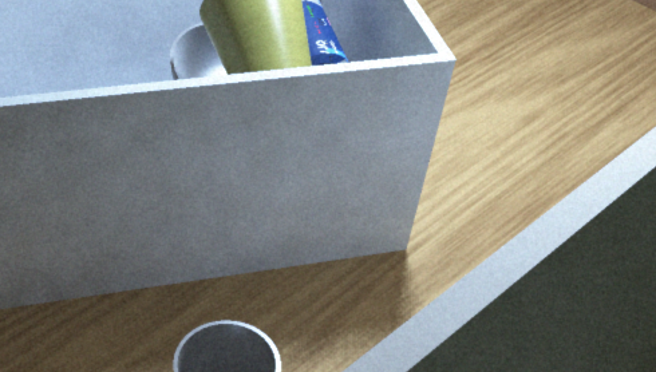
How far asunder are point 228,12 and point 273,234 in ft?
0.648

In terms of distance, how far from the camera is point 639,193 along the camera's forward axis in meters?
0.566

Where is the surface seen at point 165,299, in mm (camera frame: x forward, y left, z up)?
(767, 145, -101)

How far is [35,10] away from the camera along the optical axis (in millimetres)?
873

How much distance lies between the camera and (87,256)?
72.4cm

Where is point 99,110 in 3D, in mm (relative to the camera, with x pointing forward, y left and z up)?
(625, 166, 55)

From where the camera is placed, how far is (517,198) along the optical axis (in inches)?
36.07

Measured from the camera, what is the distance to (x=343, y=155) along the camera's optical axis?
0.733 m

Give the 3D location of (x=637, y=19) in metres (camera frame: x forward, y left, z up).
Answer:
(1.201, -0.408, 0.220)

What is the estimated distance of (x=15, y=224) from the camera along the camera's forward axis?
67.5 cm

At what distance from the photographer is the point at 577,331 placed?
686mm

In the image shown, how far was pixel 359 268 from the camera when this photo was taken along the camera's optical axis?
2.693ft

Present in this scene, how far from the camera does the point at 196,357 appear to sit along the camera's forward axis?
670 millimetres
